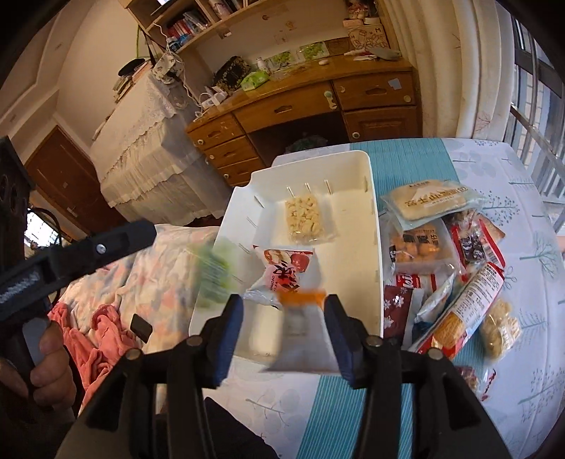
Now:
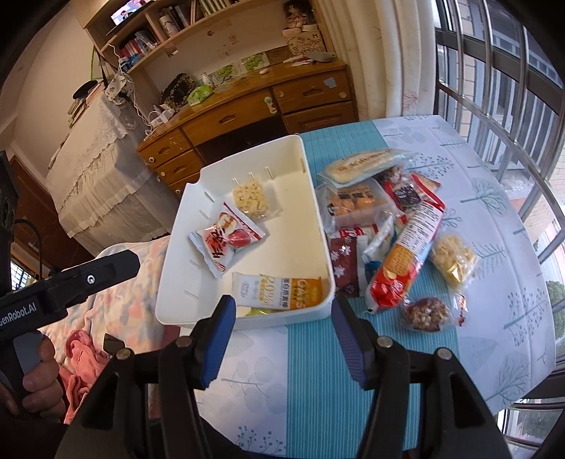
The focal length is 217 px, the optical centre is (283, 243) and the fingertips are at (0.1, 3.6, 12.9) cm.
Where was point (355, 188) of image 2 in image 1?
[421, 229]
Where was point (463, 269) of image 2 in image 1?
[505, 343]
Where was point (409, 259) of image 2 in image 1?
[459, 332]
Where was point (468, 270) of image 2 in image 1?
[508, 346]
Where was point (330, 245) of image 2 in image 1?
[385, 290]
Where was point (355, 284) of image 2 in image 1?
[400, 338]
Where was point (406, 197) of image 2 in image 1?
[471, 249]
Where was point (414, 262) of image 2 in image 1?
[462, 335]
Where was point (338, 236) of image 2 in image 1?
[394, 283]
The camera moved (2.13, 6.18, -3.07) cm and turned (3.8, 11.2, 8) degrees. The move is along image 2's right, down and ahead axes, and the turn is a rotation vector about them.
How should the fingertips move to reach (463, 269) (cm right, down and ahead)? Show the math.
Same point in image 1: (505, 343)
Lens distortion: too large to triangulate
Estimated depth ≈ 20.5 cm
Right of the camera ≈ 23.3 cm
Down from the camera ≈ 3.4 cm
From the fingertips = (right, down, depth) - fingertips = (23.3, 3.4, 20.5) - (0.1, 3.6, 12.9) = (23.2, -0.2, 7.6) cm
Between the fingers? no
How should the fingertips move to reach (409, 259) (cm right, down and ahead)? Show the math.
Same point in image 1: (459, 332)
Lens distortion: too large to triangulate
Estimated depth ≈ 21.4 cm
Right of the camera ≈ 14.3 cm
Down from the camera ≈ 1.9 cm
From the fingertips = (right, down, depth) - fingertips = (14.3, 1.9, 21.4) - (0.1, 3.6, 12.9) = (14.2, -1.7, 8.5) cm
Between the fingers? no
